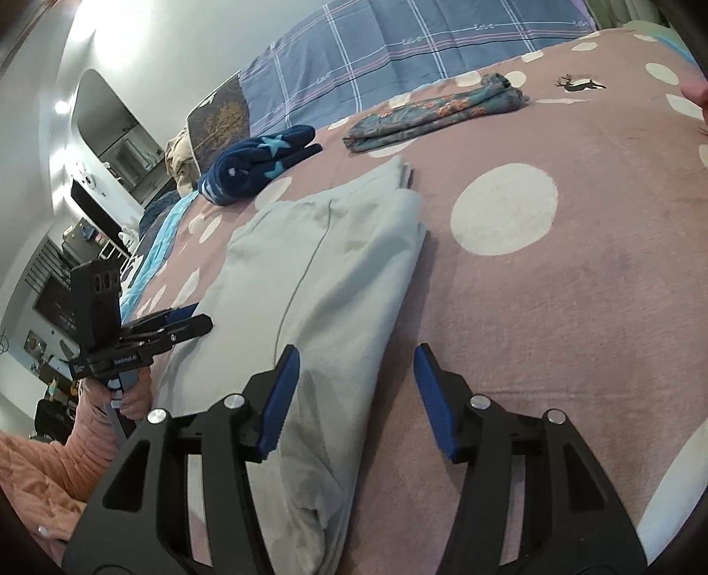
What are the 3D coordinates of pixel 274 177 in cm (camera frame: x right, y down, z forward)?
(-13.5, -17.6, 42.5)

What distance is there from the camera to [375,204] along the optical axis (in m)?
0.176

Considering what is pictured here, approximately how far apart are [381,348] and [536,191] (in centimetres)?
11.9

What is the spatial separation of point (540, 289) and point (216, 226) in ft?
1.661

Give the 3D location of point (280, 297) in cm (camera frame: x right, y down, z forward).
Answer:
(-5.1, 1.1, 18.3)

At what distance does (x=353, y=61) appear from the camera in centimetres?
71.0

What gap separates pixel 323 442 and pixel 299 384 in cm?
3.1

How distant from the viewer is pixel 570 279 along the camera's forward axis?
0.287 feet

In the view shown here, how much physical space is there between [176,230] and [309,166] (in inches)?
26.61

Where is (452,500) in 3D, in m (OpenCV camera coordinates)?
(0.036, 0.079, 0.070)

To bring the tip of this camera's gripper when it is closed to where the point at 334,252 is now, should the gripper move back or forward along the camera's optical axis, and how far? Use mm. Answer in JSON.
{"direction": "forward", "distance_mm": 49}

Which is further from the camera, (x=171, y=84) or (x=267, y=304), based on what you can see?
(x=171, y=84)

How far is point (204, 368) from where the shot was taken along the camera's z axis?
184 millimetres

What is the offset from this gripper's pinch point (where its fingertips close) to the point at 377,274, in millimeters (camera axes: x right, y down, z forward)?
(10, -40, 6)

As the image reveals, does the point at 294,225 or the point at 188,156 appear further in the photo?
the point at 188,156

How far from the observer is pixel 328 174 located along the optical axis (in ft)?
0.965

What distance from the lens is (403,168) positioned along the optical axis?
0.198 metres

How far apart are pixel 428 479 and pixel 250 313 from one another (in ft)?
0.538

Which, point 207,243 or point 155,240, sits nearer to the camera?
point 207,243

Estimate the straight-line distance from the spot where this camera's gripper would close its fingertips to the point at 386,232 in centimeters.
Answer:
6.4

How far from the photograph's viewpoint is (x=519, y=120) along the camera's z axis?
16.7 cm

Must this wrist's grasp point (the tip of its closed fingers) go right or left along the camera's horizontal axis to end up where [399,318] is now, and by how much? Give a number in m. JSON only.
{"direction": "right", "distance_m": 0.021}

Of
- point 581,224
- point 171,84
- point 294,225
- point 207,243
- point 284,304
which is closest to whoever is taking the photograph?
point 581,224

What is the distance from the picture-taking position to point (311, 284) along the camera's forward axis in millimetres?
170

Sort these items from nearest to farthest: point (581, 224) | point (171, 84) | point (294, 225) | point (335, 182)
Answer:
point (581, 224) → point (294, 225) → point (335, 182) → point (171, 84)

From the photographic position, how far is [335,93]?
31.01 inches

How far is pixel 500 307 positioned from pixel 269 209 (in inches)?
9.90
